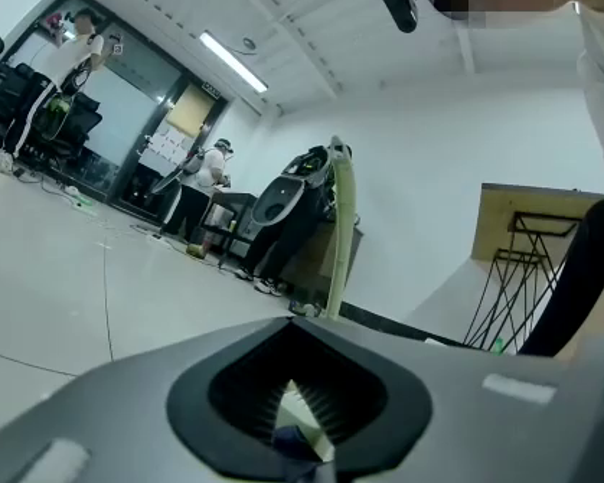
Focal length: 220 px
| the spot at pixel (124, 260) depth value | 0.72 m |
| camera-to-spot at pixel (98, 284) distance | 0.43 m |
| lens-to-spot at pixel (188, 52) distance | 2.41 m |
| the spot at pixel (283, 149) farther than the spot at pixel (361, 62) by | 0.90 m |
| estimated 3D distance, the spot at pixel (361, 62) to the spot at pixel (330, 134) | 1.06 m |
